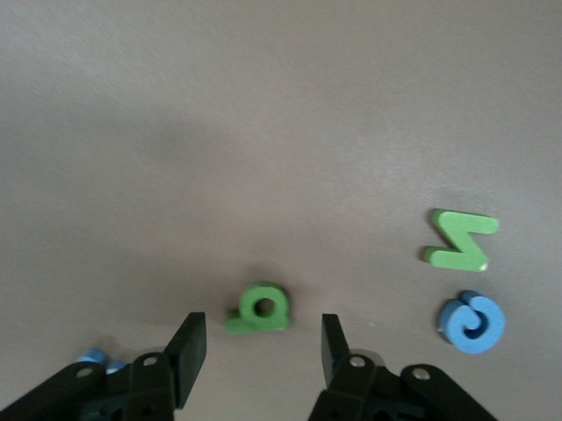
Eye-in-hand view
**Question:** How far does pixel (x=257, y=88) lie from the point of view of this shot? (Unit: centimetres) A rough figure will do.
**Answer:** 16 cm

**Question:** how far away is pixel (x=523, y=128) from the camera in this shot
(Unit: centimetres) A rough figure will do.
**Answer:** 17 cm

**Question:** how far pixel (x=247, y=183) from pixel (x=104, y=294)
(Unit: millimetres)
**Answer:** 91 mm

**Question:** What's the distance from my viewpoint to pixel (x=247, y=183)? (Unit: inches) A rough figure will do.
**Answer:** 7 in

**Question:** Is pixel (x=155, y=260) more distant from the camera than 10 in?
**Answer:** No

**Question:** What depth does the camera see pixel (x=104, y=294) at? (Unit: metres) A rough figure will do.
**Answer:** 0.17 m

